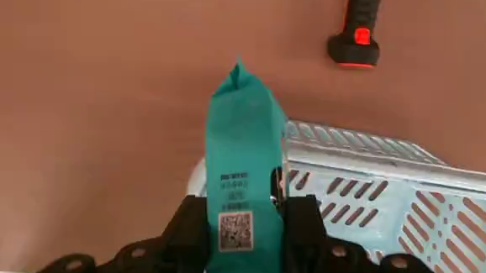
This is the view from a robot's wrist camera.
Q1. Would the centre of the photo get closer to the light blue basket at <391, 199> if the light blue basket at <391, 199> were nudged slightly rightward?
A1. No.

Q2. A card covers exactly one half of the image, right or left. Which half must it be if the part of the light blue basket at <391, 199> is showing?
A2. Left.

